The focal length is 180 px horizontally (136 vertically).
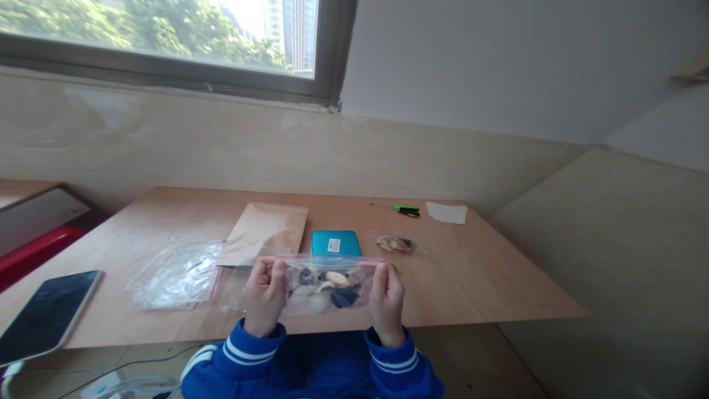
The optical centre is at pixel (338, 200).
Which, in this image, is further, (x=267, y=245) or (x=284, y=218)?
(x=284, y=218)

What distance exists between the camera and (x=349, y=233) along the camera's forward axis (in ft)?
1.692

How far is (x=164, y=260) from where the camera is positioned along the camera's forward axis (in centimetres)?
39.5

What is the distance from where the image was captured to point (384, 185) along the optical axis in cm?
67.8

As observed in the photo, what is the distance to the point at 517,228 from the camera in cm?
81.2

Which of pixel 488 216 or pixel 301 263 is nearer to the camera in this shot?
pixel 301 263

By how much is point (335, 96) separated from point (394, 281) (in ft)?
1.786

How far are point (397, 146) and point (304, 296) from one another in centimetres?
57.1

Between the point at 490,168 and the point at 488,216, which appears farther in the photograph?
the point at 488,216

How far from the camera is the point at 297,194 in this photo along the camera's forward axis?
27.17 inches

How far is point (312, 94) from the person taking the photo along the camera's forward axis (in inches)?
17.26

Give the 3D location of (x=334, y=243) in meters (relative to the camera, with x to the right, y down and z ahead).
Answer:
(-0.010, 0.154, 0.481)

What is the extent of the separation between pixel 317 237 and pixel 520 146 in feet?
2.469

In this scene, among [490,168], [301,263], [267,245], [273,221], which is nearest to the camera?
[301,263]

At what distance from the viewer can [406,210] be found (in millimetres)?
672

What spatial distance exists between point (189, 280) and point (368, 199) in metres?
0.601

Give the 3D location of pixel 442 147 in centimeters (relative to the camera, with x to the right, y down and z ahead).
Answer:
(33.9, -23.2, 57.7)

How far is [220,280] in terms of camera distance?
0.383m

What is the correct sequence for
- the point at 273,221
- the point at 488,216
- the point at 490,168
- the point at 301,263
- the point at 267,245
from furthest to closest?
the point at 488,216 → the point at 490,168 → the point at 273,221 → the point at 267,245 → the point at 301,263

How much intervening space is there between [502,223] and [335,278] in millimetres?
991

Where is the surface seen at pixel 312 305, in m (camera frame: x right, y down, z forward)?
(-0.036, 0.194, 0.246)

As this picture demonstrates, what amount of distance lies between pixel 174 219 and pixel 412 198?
0.829 m

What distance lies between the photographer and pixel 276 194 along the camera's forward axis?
2.213 feet
